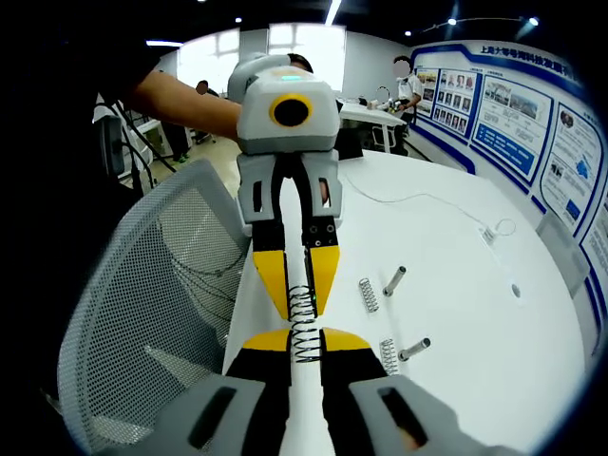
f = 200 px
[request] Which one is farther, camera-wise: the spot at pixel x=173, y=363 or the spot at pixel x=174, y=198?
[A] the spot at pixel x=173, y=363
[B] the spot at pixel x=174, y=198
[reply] B
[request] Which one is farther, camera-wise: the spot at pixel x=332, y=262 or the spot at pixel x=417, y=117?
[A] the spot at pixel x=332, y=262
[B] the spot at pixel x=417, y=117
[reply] B
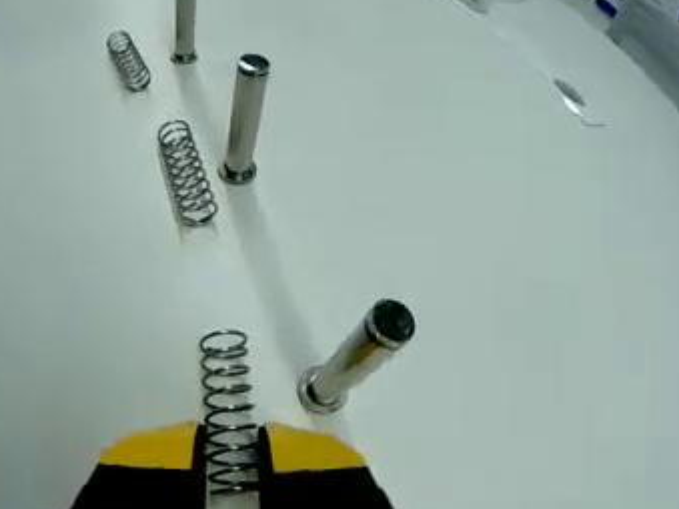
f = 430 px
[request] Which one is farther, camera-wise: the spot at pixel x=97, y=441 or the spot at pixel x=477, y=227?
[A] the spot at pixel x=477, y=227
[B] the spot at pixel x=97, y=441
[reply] A
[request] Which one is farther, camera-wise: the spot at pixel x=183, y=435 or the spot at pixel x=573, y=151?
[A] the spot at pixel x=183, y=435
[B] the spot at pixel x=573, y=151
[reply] B
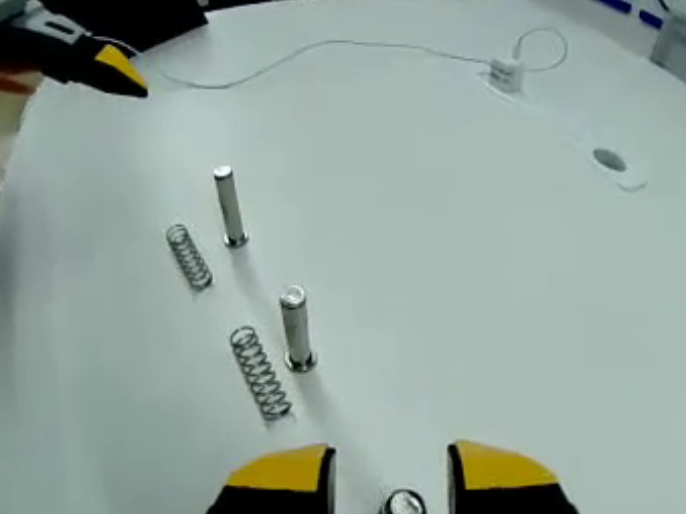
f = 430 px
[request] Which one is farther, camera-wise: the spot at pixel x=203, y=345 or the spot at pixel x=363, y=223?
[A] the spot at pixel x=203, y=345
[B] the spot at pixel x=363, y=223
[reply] B
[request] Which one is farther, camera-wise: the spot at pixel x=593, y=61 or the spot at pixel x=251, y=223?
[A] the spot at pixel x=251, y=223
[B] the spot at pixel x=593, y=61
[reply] B
